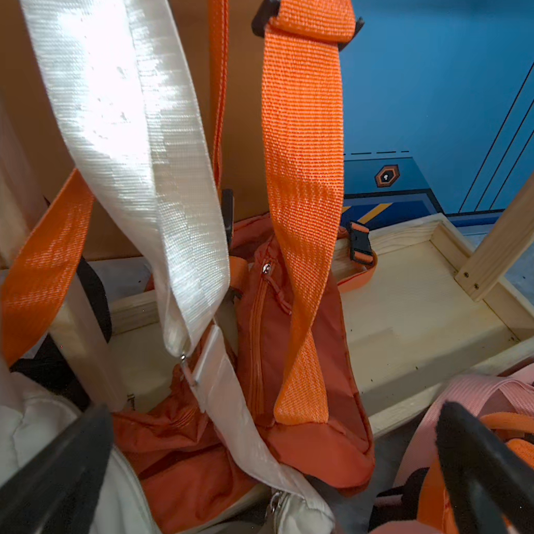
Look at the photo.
- How far must I push the gripper forward so the fingertips line up with the cream bag at column 27, row 436? Measure in m. Just the number.
= 0.048
- How far must I push the gripper forward so the fingertips line up with the white strap at column 123, row 107? Measure in m. Just the number.
= 0.065
- Is the cream bag at column 27, row 436 leftwards compared to the claw? Reply YES or NO.
= YES
- how far left right up down to get on the white strap at column 123, row 107
Measure in m.
= left 0.054, then up 0.067
